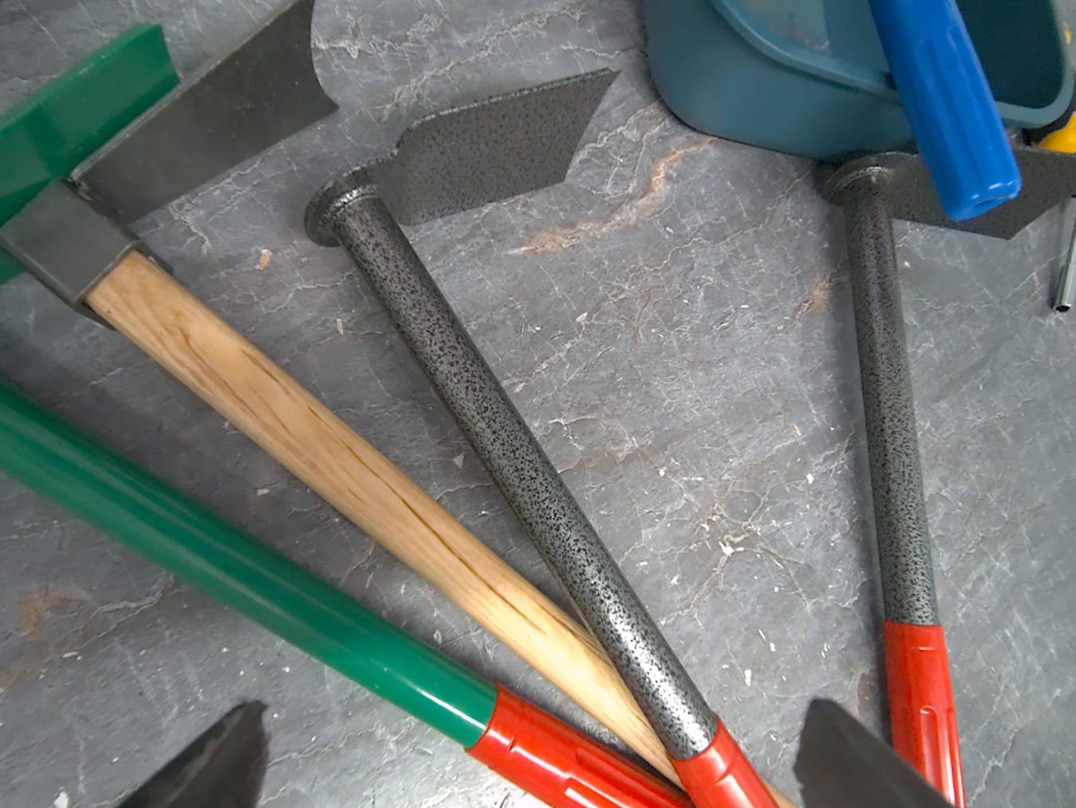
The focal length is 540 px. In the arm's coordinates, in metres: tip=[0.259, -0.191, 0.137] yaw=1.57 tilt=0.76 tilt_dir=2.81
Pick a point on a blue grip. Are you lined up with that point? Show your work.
Blue grip: at (924, 37)
Going straight down, the gripper lands at: (444, 664)
Offset right in the image ~ 0.191 m
Offset up in the image ~ 0.240 m
Image right, in the arm's axes = (cos(yaw), sin(yaw)) = (cos(1.57), sin(1.57)) = (0.001, 1.000)
Image up, in the arm's axes = (-sin(yaw), cos(yaw)) = (-1.000, 0.001)
Move = offset right * image right + offset up * image up = 0.191 * (0.001, 1.000) + 0.240 * (-1.000, 0.001) = (-0.240, 0.191) m
Goal = tip + move = (0.259, -0.191) + (-0.240, 0.191) = (0.019, 0.000) m
Distance to move = sqrt((-0.240)**2 + 0.191**2) = 0.307 m
Lined up (within 0.02 m)? 0.307 >= 0.02, so no
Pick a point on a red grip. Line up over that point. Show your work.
Red grip: at (531, 748)
Going straight down, the gripper lands at: (444, 664)
Offset right in the image ~ 0.032 m
Offset up in the image ~ -0.028 m
Image right, in the arm's axes = (cos(yaw), sin(yaw)) = (cos(1.57), sin(1.57)) = (0.001, 1.000)
Image up, in the arm's axes = (-sin(yaw), cos(yaw)) = (-1.000, 0.001)
Move = offset right * image right + offset up * image up = 0.032 * (0.001, 1.000) + (-0.028) * (-1.000, 0.001) = (0.028, 0.032) m
Goal = tip + move = (0.259, -0.191) + (0.028, 0.032) = (0.287, -0.159) m
Distance to move = sqrt(0.028**2 + 0.032**2) = 0.043 m
Already lined up (within 0.02 m)? 0.043 >= 0.02, so no
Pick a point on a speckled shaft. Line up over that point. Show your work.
Speckled shaft: at (372, 236)
Going straight down, the gripper lands at: (444, 664)
Offset right in the image ~ -0.033 m
Offset up in the image ~ 0.141 m
Image right, in the arm's axes = (cos(yaw), sin(yaw)) = (cos(1.57), sin(1.57)) = (0.001, 1.000)
Image up, in the arm's axes = (-sin(yaw), cos(yaw)) = (-1.000, 0.001)
Move = offset right * image right + offset up * image up = -0.033 * (0.001, 1.000) + 0.141 * (-1.000, 0.001) = (-0.141, -0.033) m
Goal = tip + move = (0.259, -0.191) + (-0.141, -0.033) = (0.118, -0.224) m
Distance to move = sqrt((-0.141)**2 + (-0.033)**2) = 0.145 m
Already lined up (within 0.02 m)? 0.145 >= 0.02, so no
